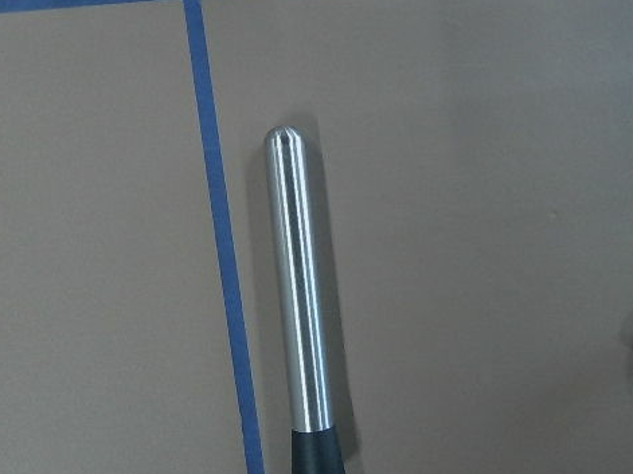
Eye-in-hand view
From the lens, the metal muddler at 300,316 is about 36 cm away.
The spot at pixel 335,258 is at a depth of 38 cm.
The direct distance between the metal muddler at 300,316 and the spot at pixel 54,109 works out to 18 cm.
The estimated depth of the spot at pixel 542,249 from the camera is 39 cm.
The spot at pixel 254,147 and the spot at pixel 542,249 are 19 cm apart.
